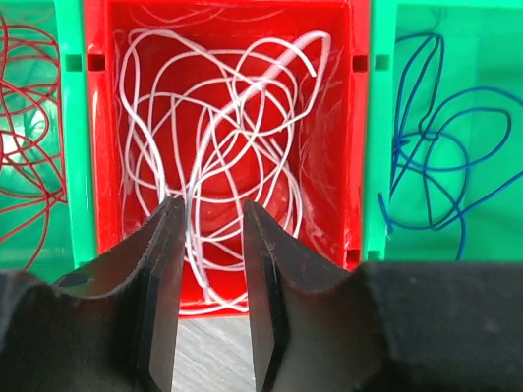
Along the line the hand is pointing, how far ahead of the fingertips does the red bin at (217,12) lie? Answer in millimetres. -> 80
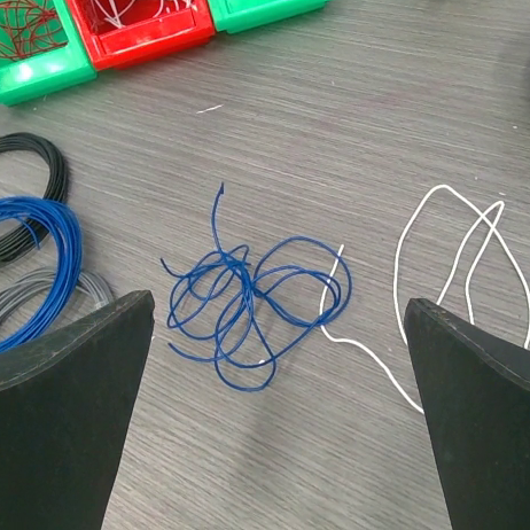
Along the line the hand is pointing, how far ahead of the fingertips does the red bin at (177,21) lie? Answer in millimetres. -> 346
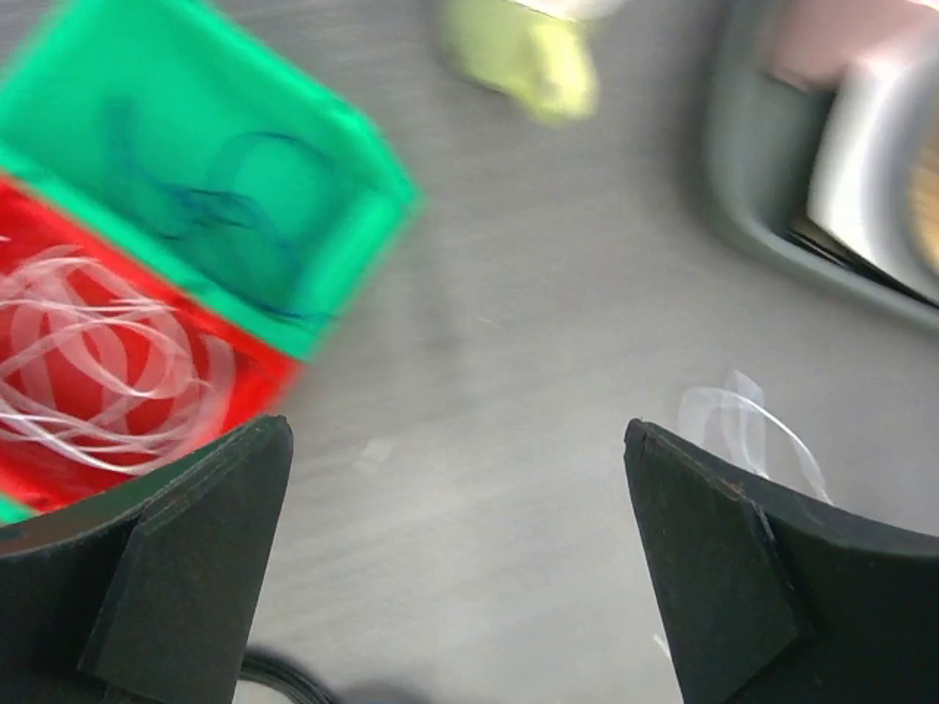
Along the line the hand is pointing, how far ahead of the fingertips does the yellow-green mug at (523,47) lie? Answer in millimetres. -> 229
